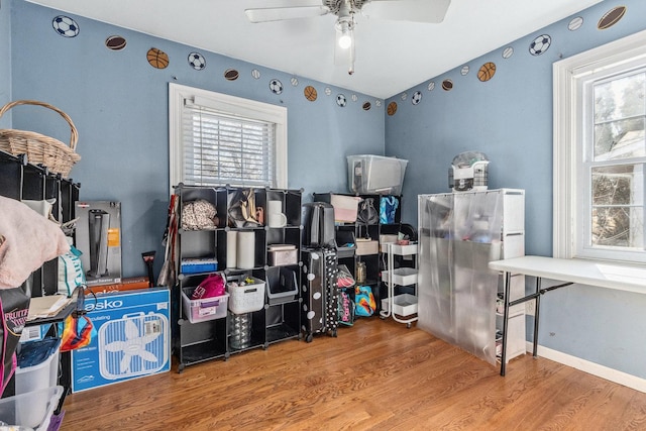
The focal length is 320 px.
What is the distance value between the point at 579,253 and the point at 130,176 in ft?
11.4

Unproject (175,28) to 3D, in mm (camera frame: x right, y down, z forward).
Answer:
(-1154, -1457, 2506)

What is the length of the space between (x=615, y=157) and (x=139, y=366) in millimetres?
3608

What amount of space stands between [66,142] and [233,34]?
1.49 m

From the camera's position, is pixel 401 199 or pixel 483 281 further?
pixel 401 199

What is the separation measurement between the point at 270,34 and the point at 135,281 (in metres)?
2.18

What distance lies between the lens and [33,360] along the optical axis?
1.38 metres

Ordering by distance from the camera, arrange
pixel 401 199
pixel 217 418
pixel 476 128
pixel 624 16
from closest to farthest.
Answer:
1. pixel 217 418
2. pixel 624 16
3. pixel 476 128
4. pixel 401 199

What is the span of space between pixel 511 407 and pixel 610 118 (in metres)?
2.07

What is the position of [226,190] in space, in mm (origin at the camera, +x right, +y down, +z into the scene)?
(-761, -199, 2535)

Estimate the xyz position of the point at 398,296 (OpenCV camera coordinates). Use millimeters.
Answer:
(821, 881, 3504)

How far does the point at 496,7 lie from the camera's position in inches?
88.4

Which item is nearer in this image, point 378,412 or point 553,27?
point 378,412

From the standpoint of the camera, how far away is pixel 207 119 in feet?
9.36

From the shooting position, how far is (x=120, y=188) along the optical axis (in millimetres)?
2484

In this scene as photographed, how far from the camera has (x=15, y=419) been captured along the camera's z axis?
1.19 metres

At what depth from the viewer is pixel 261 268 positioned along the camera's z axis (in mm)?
2711

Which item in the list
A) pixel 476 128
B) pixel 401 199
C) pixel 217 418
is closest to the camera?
pixel 217 418

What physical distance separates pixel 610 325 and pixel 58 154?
3.45 meters

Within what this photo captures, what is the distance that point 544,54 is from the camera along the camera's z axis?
2516 millimetres

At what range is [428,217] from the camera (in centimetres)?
305

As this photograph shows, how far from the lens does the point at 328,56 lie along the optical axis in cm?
293

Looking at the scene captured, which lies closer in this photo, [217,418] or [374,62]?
[217,418]
